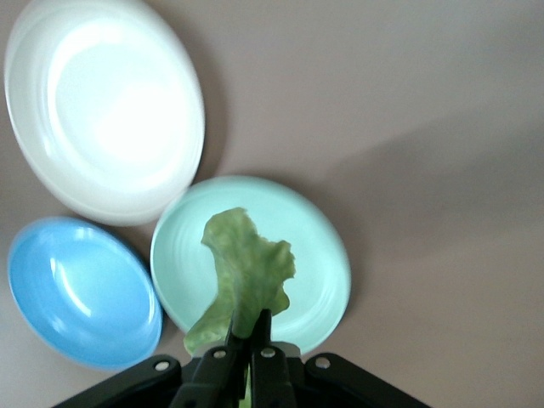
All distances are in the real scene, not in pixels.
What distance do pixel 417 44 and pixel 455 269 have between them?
19.4 centimetres

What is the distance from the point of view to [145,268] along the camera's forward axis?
0.35 metres

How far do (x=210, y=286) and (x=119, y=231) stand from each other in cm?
11.4

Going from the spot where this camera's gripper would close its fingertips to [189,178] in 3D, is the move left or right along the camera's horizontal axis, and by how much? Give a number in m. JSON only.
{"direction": "left", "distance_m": 0.066}

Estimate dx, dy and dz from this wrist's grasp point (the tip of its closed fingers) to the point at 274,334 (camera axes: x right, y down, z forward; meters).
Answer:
(0.012, 0.075, 0.179)

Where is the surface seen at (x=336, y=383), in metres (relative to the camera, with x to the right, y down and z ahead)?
(0.019, 0.054, 0.098)

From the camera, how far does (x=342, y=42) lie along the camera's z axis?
0.26 metres

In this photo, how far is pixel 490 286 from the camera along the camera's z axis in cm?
29.4

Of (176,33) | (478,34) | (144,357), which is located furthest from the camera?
(144,357)

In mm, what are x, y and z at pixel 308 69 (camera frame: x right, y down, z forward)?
(28, -111, 268)

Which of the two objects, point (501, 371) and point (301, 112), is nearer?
point (301, 112)

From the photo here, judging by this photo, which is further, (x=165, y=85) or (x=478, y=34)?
(x=165, y=85)

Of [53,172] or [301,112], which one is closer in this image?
[301,112]

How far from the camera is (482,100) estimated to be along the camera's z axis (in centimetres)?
24.8

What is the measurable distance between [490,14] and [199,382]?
289 millimetres

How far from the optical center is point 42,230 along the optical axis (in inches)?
13.90

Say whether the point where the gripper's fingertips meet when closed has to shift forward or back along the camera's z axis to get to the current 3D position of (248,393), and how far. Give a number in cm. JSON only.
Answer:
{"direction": "back", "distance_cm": 3.7}

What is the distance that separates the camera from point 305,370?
4.31 inches

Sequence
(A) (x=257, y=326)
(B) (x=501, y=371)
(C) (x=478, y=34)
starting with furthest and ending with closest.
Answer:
(B) (x=501, y=371), (C) (x=478, y=34), (A) (x=257, y=326)

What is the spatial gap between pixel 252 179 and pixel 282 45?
114 millimetres

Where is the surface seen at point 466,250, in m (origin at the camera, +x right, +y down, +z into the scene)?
(0.170, 0.040, 0.288)

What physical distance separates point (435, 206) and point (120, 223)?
0.30 m

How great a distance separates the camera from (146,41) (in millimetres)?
272

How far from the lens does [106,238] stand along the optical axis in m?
0.34

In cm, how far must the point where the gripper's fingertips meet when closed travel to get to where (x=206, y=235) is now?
5.0

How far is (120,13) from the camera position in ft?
0.88

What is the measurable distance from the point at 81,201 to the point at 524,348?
0.46 meters
